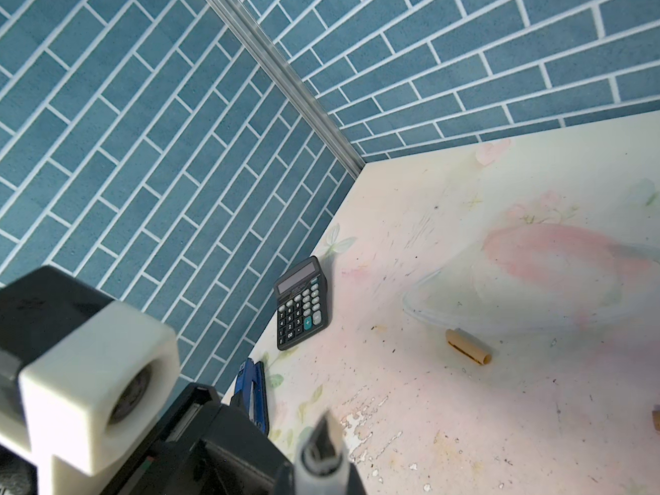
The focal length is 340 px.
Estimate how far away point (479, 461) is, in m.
0.322
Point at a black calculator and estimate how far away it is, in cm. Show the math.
Position in the image: (300, 288)
Endpoints: (300, 262), (303, 340)
Span in the image = √((303 - 300)² + (340 - 262)²) = 78 px
Real span ≈ 15.0 cm
Distance from the camera = focal length × real span / span in the image = 340 × 15.0 / 78 = 65.4 cm
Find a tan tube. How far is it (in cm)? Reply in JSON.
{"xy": [461, 340], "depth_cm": 38.5}
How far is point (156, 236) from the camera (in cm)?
63.2
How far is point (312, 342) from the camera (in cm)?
58.5
